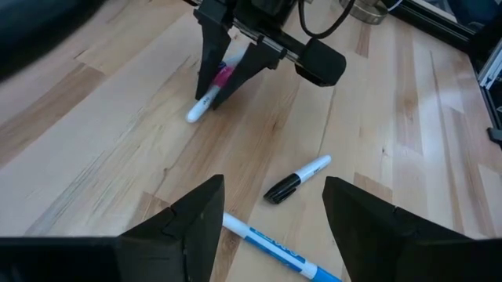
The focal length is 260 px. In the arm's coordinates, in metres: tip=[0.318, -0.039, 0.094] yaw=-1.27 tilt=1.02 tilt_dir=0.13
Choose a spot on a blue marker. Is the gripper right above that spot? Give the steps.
Blue marker: at (267, 245)
Going straight down, the gripper lands at: (229, 250)
Offset right in the picture ≈ 0.027 m
Offset up in the picture ≈ 0.003 m
Picture right, in the arm's axes = (cos(yaw), sin(yaw)) = (cos(-1.27), sin(-1.27)) = (0.296, -0.955)
Picture up, in the arm's axes = (-sin(yaw), cos(yaw)) = (0.955, 0.296)
Move = offset right × picture right + offset up × picture up = 0.027 × (0.296, -0.955) + 0.003 × (0.955, 0.296) = (0.011, -0.025) m
Target = tip + move = (0.318, -0.039) + (0.011, -0.025) = (0.329, -0.064) m
Length of the move = √(0.011² + (-0.025)²) = 0.027 m
Lined up (within 0.02 m)? 0.027 ≥ 0.02, so no
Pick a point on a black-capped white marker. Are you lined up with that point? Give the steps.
Black-capped white marker: at (283, 189)
Going straight down, the gripper lands at: (229, 250)
Offset right in the picture ≈ 0.043 m
Offset up in the picture ≈ 0.050 m
Picture right, in the arm's axes = (cos(yaw), sin(yaw)) = (cos(-1.27), sin(-1.27)) = (0.296, -0.955)
Picture up, in the arm's axes = (-sin(yaw), cos(yaw)) = (0.955, 0.296)
Move = offset right × picture right + offset up × picture up = 0.043 × (0.296, -0.955) + 0.050 × (0.955, 0.296) = (0.060, -0.026) m
Target = tip + move = (0.318, -0.039) + (0.060, -0.026) = (0.378, -0.065) m
Length of the move = √(0.060² + (-0.026)²) = 0.065 m
Lined up (within 0.02 m)? 0.065 ≥ 0.02, so no
